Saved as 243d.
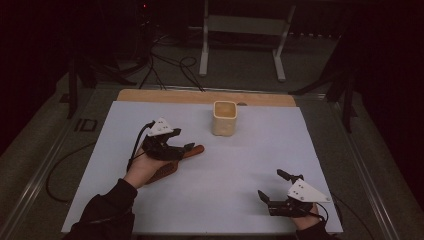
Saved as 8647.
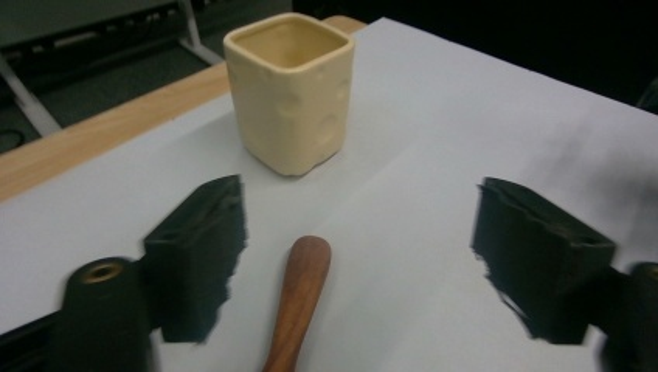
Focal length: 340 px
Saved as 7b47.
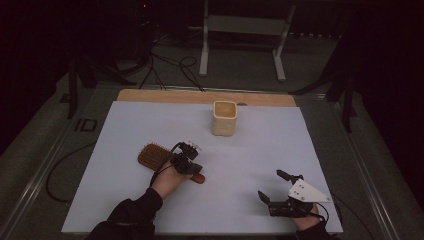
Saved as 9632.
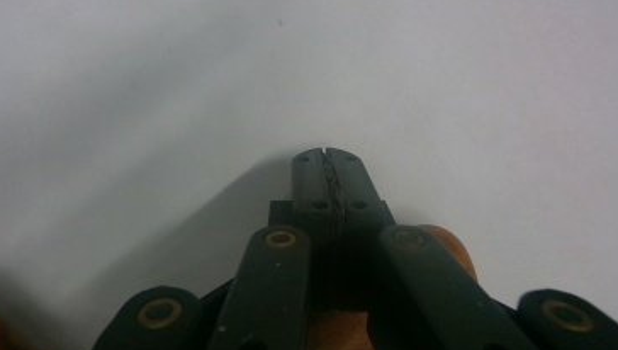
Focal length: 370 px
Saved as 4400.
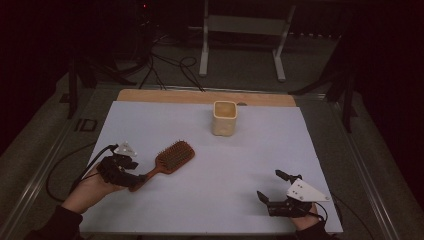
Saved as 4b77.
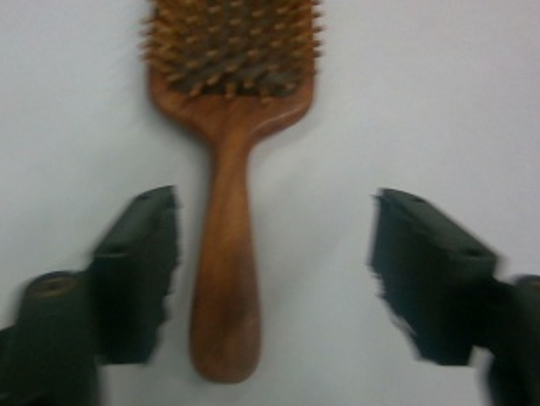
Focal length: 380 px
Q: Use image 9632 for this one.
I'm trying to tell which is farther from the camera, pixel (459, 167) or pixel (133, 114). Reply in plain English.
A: Pixel (459, 167) is the more distant one.
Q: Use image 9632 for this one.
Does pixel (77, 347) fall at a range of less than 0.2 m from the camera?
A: yep
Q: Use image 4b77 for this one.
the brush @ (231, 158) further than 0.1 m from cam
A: yep
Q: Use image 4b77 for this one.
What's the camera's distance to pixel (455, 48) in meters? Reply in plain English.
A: Around 0.223 m.
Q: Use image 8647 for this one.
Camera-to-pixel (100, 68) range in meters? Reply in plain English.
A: Somewhere near 1.579 m.
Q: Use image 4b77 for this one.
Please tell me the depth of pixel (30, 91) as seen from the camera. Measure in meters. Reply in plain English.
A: Depth: 0.184 m.
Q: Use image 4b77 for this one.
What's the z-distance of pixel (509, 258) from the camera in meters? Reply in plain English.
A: About 0.197 m from the camera.
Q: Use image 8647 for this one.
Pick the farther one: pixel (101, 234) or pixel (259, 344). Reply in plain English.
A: Pixel (101, 234) is further away.
